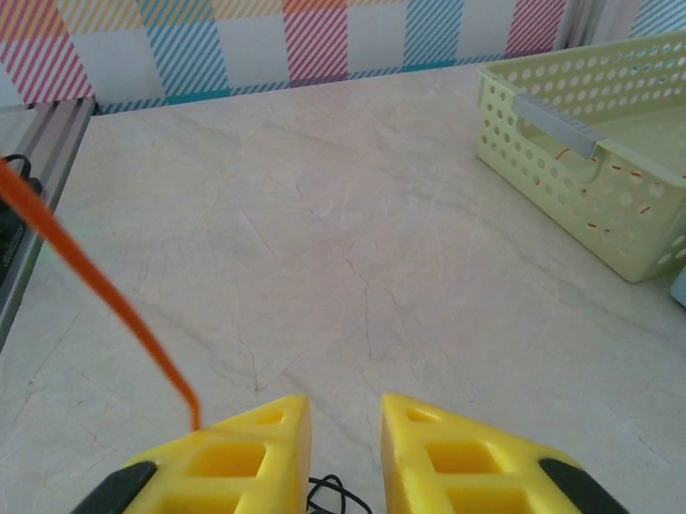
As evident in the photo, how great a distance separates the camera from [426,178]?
385mm

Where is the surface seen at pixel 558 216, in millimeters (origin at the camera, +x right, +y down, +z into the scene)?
(170, -32, 322)

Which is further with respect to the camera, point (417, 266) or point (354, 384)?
point (417, 266)

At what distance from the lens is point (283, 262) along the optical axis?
0.309 metres

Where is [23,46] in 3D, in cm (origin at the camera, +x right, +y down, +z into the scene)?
(-37.7, -25.4, 50.0)

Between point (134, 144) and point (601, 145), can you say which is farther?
point (134, 144)

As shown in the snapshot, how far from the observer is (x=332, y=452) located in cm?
20.8

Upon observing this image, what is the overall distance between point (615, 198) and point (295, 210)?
231mm

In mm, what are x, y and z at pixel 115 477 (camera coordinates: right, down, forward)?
(-33, 32, 61)

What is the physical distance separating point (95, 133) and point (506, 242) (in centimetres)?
45.1

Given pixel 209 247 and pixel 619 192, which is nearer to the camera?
pixel 619 192

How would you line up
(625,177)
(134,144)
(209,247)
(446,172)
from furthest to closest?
(134,144) → (446,172) → (209,247) → (625,177)

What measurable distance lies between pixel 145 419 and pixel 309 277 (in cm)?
13.2

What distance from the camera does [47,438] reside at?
0.217 metres

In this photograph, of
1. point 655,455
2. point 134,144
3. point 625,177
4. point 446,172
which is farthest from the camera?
point 134,144

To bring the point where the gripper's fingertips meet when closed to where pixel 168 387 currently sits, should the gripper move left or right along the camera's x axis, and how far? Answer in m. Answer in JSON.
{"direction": "left", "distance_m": 0.097}

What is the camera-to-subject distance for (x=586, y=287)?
28.1 centimetres

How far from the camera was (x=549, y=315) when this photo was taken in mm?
265

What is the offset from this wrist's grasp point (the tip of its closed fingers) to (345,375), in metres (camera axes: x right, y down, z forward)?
(0.003, 0.031, 0.146)

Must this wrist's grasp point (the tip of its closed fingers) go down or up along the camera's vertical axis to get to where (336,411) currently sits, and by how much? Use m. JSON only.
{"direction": "down", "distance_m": 0.046}

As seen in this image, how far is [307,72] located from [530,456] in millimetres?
625

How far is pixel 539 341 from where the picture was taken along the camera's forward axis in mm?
251

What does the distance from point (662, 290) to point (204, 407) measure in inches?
11.69

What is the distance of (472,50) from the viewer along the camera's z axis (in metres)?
0.653

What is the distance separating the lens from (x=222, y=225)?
0.344 metres

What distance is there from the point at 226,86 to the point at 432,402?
20.79 inches

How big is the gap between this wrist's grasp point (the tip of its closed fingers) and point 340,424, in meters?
0.136
